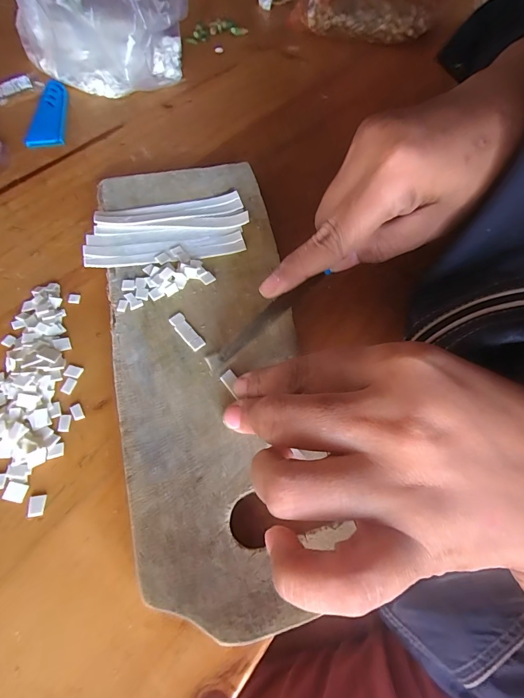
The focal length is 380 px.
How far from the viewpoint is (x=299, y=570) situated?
105 mm

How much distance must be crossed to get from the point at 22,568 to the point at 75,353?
0.333 ft

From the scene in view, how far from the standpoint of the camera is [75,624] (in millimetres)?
152

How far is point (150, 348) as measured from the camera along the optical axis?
197 mm

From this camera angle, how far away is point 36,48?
32.5cm

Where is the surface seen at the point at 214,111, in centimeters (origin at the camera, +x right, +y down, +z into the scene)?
(-4.1, -20.7, 32.3)

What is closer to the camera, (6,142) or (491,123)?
(491,123)

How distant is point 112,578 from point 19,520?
49 mm

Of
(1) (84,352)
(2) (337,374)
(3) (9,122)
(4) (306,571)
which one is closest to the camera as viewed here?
(4) (306,571)

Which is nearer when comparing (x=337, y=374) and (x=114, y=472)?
(x=337, y=374)

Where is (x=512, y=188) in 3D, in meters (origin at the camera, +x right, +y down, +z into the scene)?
(0.106, -0.068, 0.156)

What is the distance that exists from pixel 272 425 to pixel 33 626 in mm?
125

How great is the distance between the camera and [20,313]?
0.718 ft

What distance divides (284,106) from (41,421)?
1.053 ft

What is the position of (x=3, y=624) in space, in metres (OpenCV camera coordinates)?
(-0.101, 0.107, 0.151)

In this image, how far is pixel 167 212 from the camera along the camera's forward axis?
242 mm

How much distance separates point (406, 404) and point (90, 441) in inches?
5.88

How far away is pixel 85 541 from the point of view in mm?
166

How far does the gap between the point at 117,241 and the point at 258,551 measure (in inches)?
7.28

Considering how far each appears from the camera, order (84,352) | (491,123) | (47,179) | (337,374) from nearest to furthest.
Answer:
1. (337,374)
2. (491,123)
3. (84,352)
4. (47,179)

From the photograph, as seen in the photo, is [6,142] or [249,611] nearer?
[249,611]

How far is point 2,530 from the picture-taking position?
16.7 cm

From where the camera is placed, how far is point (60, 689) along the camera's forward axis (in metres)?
0.143
